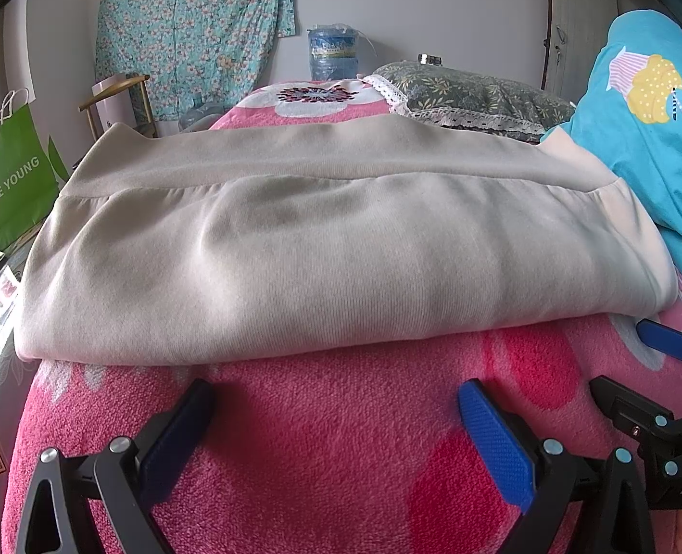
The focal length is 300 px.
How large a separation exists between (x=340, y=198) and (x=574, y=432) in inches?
5.21

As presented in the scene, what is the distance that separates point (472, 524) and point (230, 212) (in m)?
0.14

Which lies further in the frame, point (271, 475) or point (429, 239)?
point (429, 239)

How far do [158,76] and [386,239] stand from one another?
2.06m

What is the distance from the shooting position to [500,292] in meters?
0.09

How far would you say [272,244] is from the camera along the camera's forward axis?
0.10 m

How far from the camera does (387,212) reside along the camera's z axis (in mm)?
107

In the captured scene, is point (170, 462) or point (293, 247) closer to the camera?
point (170, 462)

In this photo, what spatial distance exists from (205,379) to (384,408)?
0.208 ft

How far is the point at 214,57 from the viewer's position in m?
1.29

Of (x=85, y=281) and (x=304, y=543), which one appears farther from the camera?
(x=85, y=281)

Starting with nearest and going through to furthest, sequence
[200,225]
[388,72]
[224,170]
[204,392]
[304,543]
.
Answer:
[304,543], [204,392], [200,225], [224,170], [388,72]

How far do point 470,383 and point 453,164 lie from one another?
0.375 feet

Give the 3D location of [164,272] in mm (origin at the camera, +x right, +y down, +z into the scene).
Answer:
(-66, -3, 99)

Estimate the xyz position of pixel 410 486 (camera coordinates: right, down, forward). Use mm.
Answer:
(22, 63, 73)

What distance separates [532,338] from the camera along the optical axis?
4.11 inches

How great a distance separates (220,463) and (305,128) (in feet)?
0.59

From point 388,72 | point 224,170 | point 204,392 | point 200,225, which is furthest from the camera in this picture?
point 388,72

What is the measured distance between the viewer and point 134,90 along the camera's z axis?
3.880 ft

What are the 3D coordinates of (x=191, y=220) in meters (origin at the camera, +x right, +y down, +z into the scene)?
(-0.065, -0.026, 0.118)

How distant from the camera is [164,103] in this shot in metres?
1.41

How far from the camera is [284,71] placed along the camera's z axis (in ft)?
4.65

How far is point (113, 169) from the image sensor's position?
0.15m
